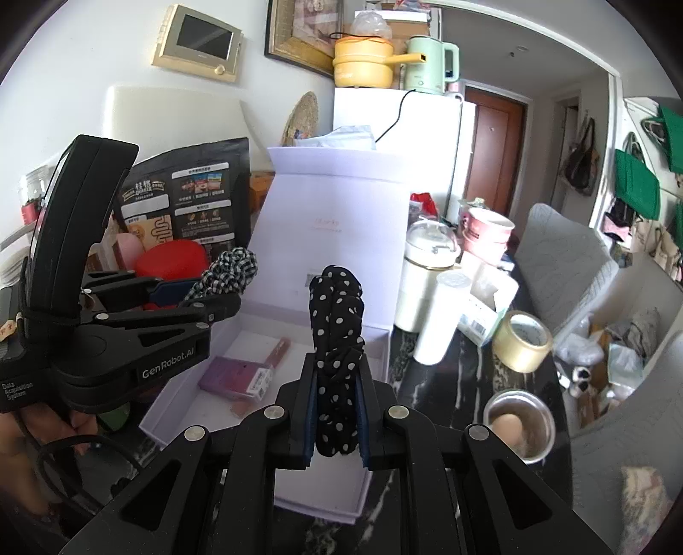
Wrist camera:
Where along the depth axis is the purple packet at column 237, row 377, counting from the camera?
278 mm

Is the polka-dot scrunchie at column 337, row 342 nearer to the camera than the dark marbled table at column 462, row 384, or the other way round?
the polka-dot scrunchie

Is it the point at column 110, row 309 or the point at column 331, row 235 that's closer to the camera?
the point at column 110, row 309

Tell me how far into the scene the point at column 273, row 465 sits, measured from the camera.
62 mm

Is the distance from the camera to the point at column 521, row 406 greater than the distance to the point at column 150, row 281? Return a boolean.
true

